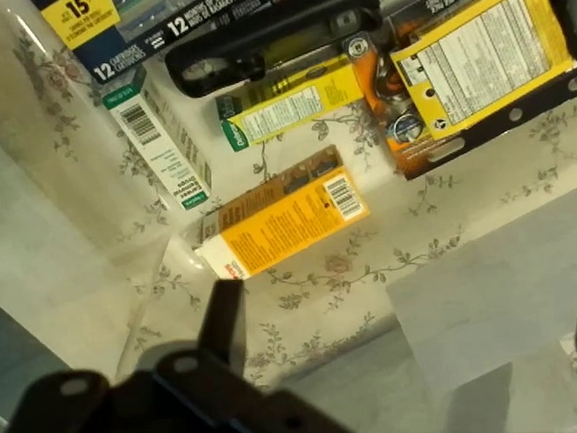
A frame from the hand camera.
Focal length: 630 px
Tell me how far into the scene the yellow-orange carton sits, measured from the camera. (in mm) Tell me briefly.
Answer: Around 499 mm.
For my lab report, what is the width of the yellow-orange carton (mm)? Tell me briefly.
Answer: Close to 63 mm.
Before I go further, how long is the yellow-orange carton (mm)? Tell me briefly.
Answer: It comes to about 134 mm.
